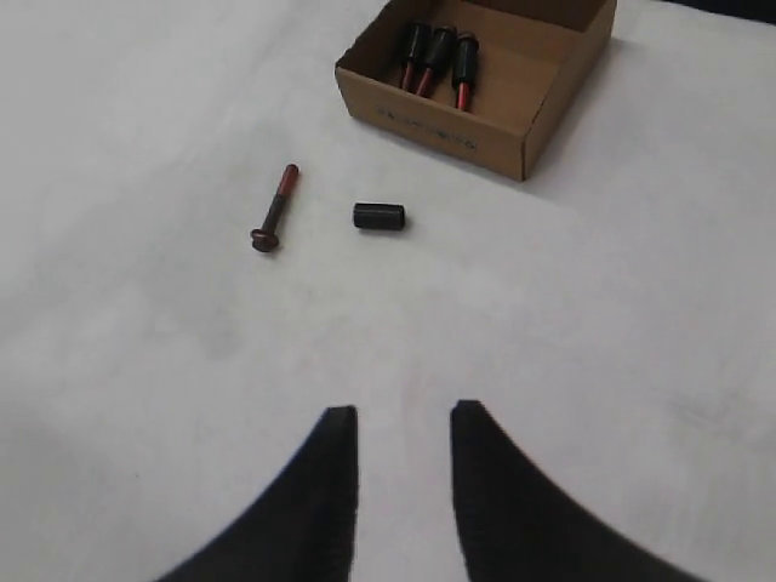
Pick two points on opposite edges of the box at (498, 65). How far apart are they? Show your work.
Physical size ~ 14.7 cm
Edges: (374, 20), (575, 93)
Size in the image = sqrt((575 - 374)**2 + (93 - 20)**2) = 214 px
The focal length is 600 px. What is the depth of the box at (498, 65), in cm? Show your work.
Depth = focal length * physical size / size in the image = 600 * 14.7 / 214 = 41.2 cm
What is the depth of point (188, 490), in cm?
35.0
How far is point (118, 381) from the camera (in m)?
0.388
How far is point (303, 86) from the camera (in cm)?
45.3
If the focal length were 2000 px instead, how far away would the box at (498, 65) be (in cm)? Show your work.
Depth = focal length * physical size / size in the image = 2000 * 14.7 / 214 = 137.4 cm
